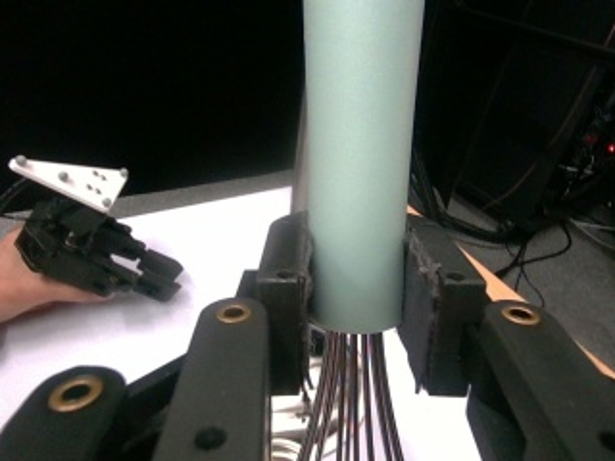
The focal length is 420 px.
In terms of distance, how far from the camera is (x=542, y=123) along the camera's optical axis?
4.662ft

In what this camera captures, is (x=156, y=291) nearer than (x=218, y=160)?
Yes

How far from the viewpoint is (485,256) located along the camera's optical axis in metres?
1.589

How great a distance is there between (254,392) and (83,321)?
0.407 metres

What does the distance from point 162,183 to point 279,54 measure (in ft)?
1.857

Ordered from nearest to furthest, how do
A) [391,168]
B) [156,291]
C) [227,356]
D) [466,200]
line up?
1. [227,356]
2. [391,168]
3. [156,291]
4. [466,200]

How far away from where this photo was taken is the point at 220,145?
1.397m

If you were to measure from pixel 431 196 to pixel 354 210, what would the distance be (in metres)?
1.528

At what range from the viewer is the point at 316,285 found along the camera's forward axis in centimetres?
9.6

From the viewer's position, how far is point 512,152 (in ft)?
5.093

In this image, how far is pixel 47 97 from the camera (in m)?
1.079

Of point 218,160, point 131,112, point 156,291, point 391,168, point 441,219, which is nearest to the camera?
point 391,168

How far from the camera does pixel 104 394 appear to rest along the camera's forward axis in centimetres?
5.7

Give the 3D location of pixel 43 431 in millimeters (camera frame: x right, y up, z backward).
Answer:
(-32, -24, -50)

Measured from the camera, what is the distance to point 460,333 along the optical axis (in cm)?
7.5

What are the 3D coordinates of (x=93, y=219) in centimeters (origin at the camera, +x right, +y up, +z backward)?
(-17.4, 0.9, -34.0)

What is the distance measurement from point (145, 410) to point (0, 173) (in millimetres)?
1366

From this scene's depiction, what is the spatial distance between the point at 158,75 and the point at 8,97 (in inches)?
14.49

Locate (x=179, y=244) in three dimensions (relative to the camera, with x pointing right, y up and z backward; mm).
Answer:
(-153, -17, -500)

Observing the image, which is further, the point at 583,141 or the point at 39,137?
the point at 583,141

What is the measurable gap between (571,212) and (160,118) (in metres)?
1.692

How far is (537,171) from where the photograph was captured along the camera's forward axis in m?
1.492

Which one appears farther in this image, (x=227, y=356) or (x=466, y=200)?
(x=466, y=200)
